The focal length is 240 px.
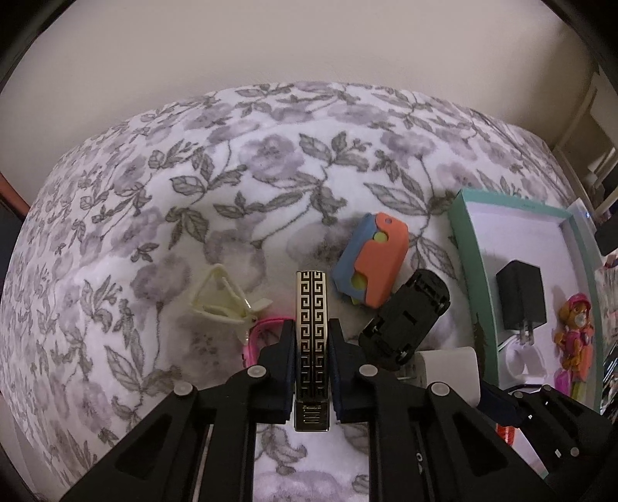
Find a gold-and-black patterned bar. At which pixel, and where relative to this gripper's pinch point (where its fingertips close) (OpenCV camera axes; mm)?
(311, 328), offset (2, -5, -20)

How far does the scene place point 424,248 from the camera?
0.592 feet

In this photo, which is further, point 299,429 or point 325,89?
point 325,89

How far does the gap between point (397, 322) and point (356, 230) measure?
0.244 ft

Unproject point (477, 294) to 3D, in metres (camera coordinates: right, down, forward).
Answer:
(0.129, 0.022, 0.146)

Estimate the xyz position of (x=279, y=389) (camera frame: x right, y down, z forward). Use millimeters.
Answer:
(-10, 44, 76)

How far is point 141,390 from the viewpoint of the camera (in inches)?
5.55

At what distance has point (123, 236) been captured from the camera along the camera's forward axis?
0.200 meters

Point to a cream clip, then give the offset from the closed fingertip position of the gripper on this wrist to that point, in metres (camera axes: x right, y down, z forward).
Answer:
(222, 295), offset (-0.065, -0.012, 0.041)

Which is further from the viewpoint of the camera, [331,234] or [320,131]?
[320,131]

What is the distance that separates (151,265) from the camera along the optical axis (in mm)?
185

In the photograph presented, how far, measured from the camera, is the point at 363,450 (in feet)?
0.408

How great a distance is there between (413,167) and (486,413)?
229 mm

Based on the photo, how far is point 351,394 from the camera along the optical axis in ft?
0.236

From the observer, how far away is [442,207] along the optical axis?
0.642 ft

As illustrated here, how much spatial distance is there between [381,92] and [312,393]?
1.275 ft

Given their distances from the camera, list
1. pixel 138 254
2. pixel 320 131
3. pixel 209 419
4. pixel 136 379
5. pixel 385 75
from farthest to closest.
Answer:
1. pixel 385 75
2. pixel 320 131
3. pixel 138 254
4. pixel 136 379
5. pixel 209 419

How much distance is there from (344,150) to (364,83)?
192 millimetres

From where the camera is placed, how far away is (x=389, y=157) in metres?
0.222
